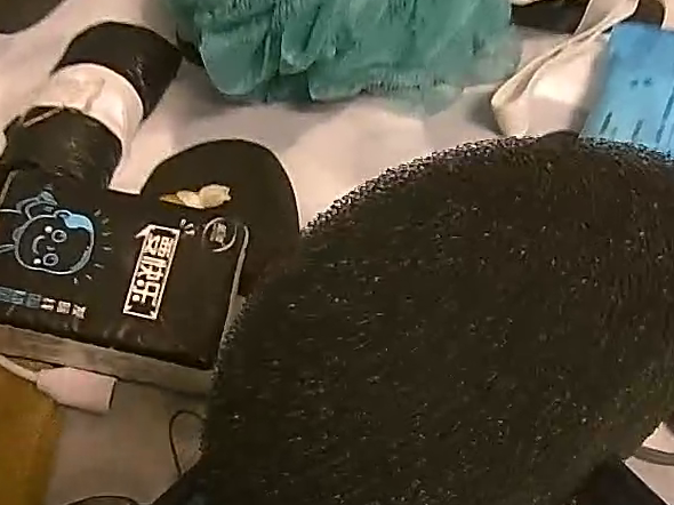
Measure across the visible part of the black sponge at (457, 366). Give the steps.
Real size ≈ 6.0 cm
Opposite edges: (317, 218), (576, 491)
Size in the image = √((576 − 317)² + (491 − 218)²) = 376 px
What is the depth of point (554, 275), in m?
0.130
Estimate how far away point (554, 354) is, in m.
0.124
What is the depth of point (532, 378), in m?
0.122
